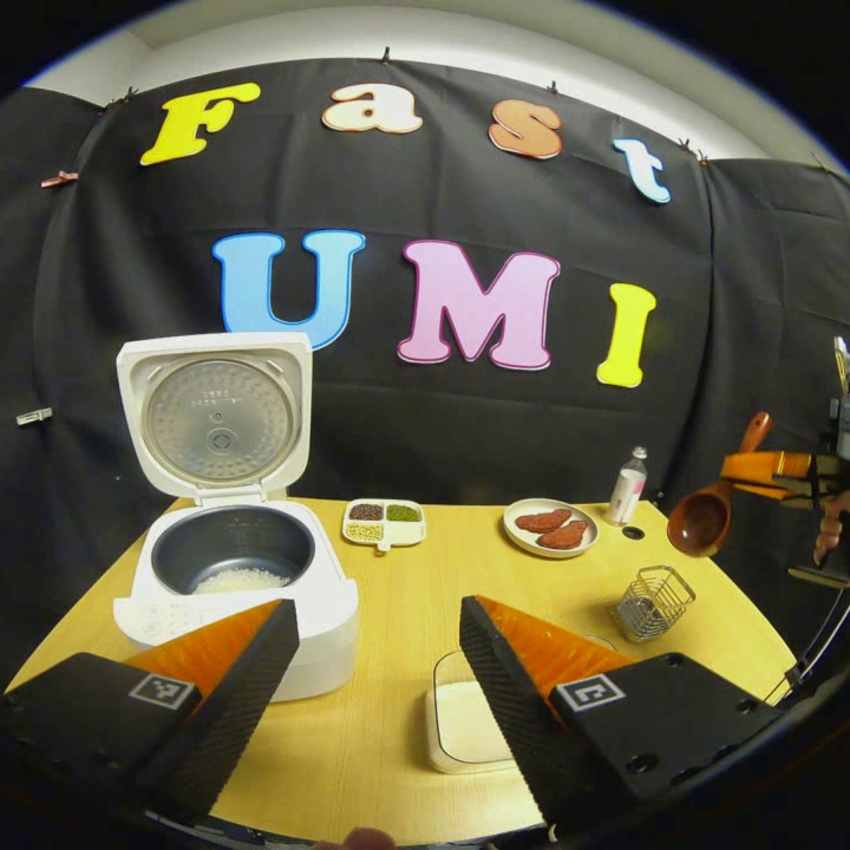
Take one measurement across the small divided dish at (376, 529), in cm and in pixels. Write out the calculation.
Actual size ≈ 16.1 cm
Opposite edges: (343, 523), (425, 527)
Size in pixels = √((425 − 343)² + (527 − 523)²) = 82 px
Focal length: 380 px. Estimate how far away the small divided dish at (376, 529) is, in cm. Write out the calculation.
Distance = focal length × actual size ÷ size in pixels = 380 × 16.1 ÷ 82 = 74.6 cm
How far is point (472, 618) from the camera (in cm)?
12.6
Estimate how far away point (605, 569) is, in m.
0.566
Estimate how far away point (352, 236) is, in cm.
68.2
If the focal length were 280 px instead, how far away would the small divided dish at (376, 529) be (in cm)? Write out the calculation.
Distance = focal length × actual size ÷ size in pixels = 280 × 16.1 ÷ 82 = 55.0 cm
